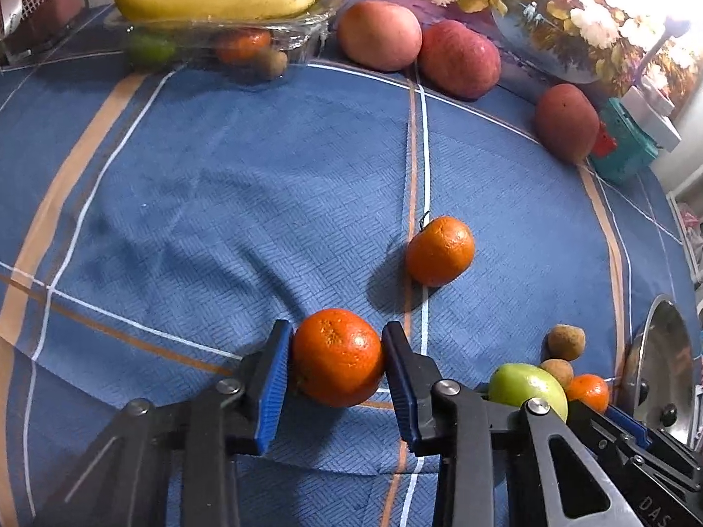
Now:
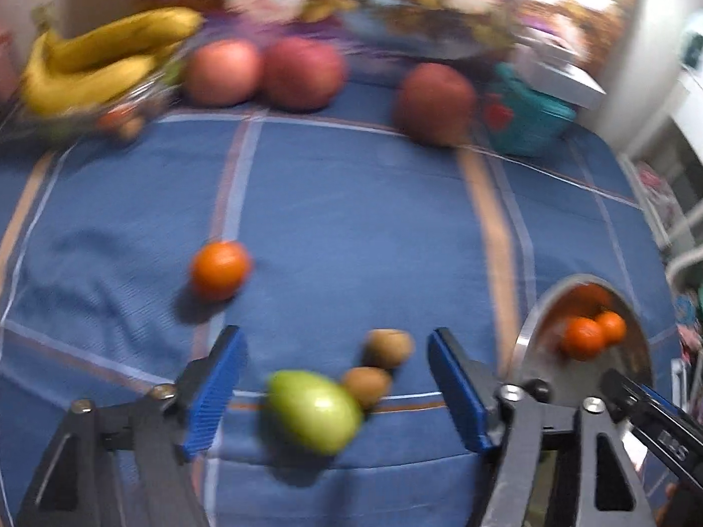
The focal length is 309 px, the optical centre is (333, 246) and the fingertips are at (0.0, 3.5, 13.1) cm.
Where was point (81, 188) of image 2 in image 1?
[199, 120]
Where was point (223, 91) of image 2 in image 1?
[387, 53]
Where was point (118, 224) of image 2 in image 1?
[273, 172]
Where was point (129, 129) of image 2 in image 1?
[275, 62]
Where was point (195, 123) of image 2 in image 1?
[354, 79]
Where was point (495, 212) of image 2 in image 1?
[609, 229]
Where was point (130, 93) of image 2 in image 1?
[283, 21]
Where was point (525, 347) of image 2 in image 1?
[640, 353]
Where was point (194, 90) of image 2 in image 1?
[352, 43]
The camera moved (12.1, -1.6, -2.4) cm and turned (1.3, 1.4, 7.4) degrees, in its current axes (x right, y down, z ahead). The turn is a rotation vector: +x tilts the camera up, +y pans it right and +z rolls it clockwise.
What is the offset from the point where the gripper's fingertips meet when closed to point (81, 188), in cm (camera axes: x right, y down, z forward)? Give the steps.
In image 1: (199, 120)
Lens distortion: too large to triangulate
Estimated depth ~ 20.1 cm
Right of the camera ~ -22.3 cm
Down from the camera ~ -5.1 cm
Offset = (right, down, depth) - fingertips = (-22.3, -5.1, 20.1) - (0.0, 3.5, 13.1) = (-22.3, -8.6, 7.0) cm
Would the fingertips close on that exact spot? no
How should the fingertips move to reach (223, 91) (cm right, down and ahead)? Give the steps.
In image 1: (387, 53)
Lens distortion: too large to triangulate
Estimated depth ~ 24.6 cm
Right of the camera ~ -10.2 cm
Down from the camera ~ -14.3 cm
Offset = (right, down, depth) - fingertips = (-10.2, -14.3, 24.6) - (0.0, 3.5, 13.1) = (-10.2, -17.8, 11.5) cm
Would the fingertips close on that exact spot? no
